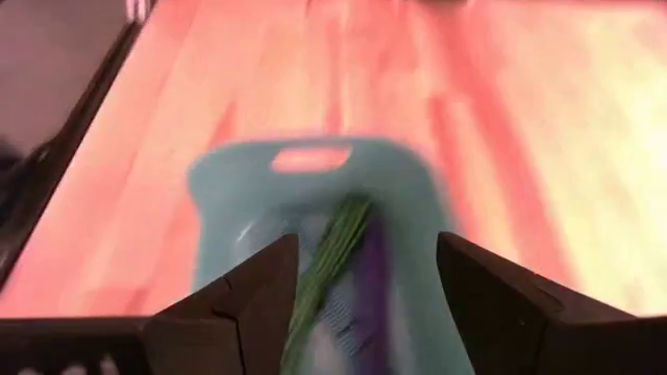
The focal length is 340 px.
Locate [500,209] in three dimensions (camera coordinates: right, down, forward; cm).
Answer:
(13.2, 1.9, 27.6)

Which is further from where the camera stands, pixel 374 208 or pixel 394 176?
pixel 374 208

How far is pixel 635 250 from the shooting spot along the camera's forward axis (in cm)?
26.4

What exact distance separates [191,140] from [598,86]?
429 millimetres

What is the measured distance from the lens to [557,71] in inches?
14.89

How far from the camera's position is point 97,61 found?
34.0 cm

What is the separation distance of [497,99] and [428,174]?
20.9 cm

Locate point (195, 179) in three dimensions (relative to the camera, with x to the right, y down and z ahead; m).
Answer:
(-0.082, -0.004, 0.189)

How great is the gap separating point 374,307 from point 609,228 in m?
0.21

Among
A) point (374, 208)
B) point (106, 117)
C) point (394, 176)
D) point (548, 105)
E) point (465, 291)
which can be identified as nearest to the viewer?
point (465, 291)

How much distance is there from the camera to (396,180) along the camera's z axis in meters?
0.22

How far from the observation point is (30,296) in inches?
8.58

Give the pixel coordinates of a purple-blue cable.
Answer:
[374,275]

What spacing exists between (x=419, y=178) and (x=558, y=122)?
226 mm

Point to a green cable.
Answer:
[328, 261]

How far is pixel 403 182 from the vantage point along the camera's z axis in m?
0.21

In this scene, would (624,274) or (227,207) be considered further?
(624,274)

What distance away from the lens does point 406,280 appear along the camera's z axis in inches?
9.12

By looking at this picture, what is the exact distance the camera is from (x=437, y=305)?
226mm
